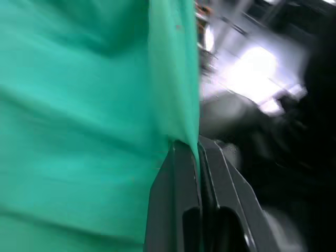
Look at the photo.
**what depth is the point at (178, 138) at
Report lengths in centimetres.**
Roughly 8.1 centimetres.

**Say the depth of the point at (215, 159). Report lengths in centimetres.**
I'd estimate 7.1 centimetres.

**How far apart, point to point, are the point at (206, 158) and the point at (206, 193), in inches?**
Straight line: 0.5 inches.

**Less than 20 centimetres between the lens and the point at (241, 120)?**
No

